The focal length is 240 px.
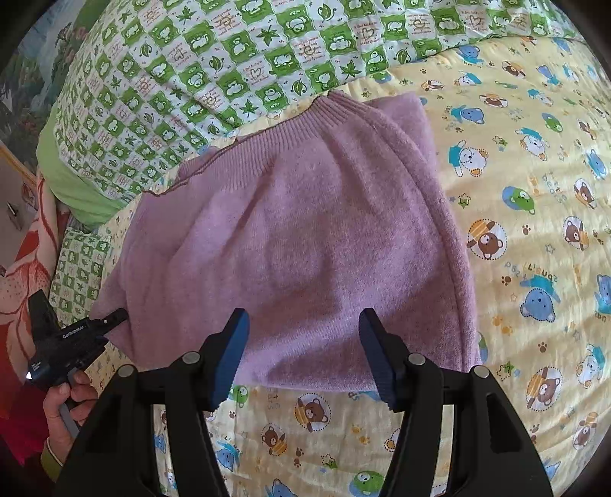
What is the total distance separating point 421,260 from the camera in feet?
0.404

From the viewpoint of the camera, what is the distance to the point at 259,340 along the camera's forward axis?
160 mm

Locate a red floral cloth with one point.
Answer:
(23, 267)

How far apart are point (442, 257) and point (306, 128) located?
0.171m

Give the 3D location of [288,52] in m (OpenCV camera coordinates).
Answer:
(-0.019, -0.248, 0.214)

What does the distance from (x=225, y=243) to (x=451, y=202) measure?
0.635 feet

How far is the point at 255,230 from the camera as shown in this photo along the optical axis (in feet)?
0.638

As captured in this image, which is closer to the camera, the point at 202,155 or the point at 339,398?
the point at 339,398

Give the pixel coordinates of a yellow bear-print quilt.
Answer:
(534, 267)

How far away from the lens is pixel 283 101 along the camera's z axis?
28.2cm

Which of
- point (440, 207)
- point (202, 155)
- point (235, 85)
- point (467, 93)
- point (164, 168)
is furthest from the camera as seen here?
point (164, 168)

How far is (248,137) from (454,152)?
221mm

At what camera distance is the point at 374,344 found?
0.089 metres

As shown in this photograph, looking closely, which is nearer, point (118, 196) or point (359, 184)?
point (359, 184)

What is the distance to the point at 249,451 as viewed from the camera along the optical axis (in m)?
0.148

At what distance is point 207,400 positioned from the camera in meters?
0.060

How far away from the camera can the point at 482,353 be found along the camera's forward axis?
10.1 centimetres

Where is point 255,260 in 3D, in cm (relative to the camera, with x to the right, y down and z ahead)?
(-3.8, 0.7, 18.5)

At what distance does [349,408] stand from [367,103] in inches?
10.42

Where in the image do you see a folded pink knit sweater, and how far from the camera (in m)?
(305, 244), 0.165 m

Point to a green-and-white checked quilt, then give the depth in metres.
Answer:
(248, 57), 0.216 metres
